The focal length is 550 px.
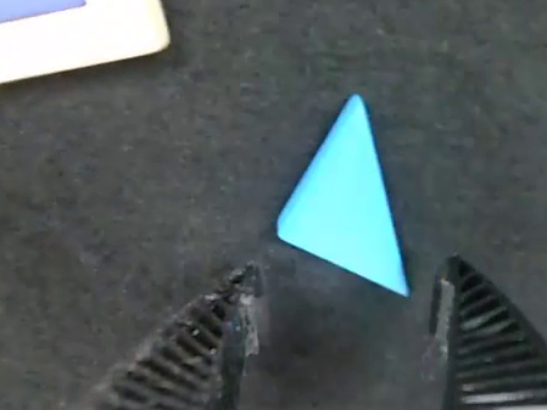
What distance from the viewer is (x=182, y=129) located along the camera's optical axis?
0.12 meters

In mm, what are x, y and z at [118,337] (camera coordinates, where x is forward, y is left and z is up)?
(150, 41, -35)

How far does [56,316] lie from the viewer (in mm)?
147

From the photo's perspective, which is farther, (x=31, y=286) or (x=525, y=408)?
(x=31, y=286)

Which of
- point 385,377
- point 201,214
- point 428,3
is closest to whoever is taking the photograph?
point 428,3

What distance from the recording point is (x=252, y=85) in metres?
0.12

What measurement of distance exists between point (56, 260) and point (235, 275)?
0.05 m

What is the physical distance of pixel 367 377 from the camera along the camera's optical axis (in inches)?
6.19

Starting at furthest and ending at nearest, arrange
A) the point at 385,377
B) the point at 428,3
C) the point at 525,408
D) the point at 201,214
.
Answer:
the point at 385,377 > the point at 201,214 > the point at 428,3 > the point at 525,408

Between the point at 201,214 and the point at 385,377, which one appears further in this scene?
the point at 385,377

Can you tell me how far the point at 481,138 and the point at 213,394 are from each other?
0.08 m

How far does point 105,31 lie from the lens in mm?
110

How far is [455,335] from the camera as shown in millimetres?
100

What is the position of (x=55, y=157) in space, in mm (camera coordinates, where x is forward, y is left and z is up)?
(127, 48, 10)

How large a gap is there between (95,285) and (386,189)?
7.6 centimetres

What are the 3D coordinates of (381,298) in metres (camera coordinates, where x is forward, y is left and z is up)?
(0.145, -0.029, -0.025)

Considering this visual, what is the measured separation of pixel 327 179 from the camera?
0.402 feet

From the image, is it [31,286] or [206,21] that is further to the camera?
[31,286]

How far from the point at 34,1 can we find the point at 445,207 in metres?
0.10

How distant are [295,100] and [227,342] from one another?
0.05m

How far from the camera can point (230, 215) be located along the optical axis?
0.13 meters

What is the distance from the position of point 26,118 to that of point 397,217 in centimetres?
8.6

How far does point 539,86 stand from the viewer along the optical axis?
11.9cm
